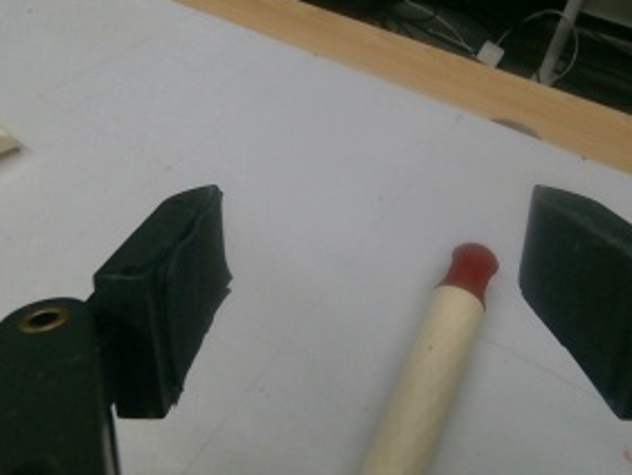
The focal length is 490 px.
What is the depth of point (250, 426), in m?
0.186
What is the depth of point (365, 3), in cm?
176.4
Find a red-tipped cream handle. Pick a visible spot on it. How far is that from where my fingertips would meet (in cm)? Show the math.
Where the fingertips would meet: at (373, 233), depth ≈ 11.2 cm
Red-tipped cream handle: at (412, 419), depth ≈ 17.3 cm
Forward = object depth - fingertip depth = 17.3 - 11.2 = 6.1 cm
Right of the fingertips ≈ 1.9 cm
Down from the fingertips ≈ 7.0 cm
Distance = √(forward² + right² + down²) = √(6.1² + 1.9² + 7.0²) = 9.5 cm
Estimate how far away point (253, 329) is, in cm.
21.3
